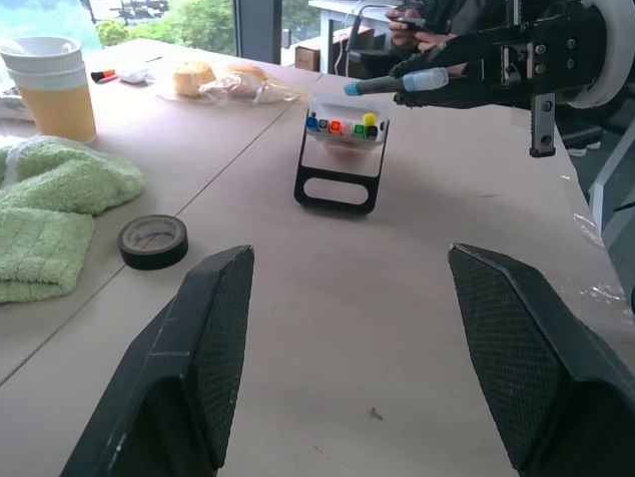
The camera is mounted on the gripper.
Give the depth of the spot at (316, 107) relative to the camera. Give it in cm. ~37.0 cm.
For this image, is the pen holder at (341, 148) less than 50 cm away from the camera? Yes.
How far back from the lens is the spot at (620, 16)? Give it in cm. ~21.2 cm.
